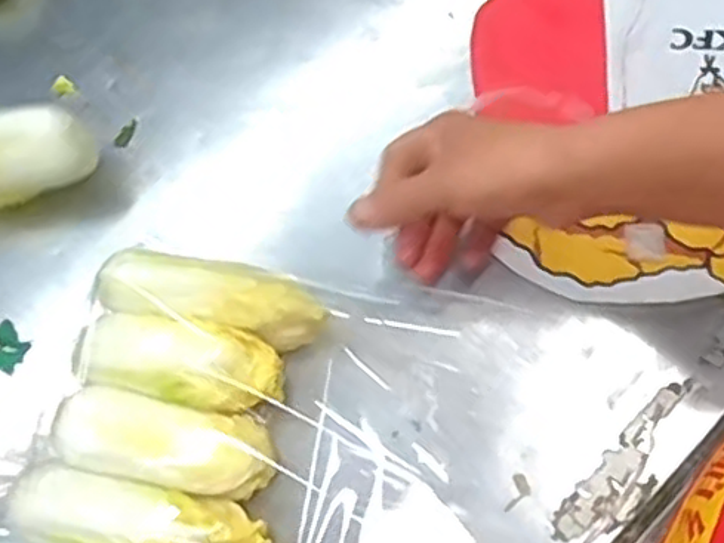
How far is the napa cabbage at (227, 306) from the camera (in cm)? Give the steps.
Edge pixels: (99, 271), (324, 325)
Real span ≈ 13.3 cm
Apparent span = √((324 - 99)² + (325 - 271)²) = 231 px
Focal length ≈ 830 px
Depth = focal length × real span / apparent span = 830 × 13.3 / 231 = 47.8 cm
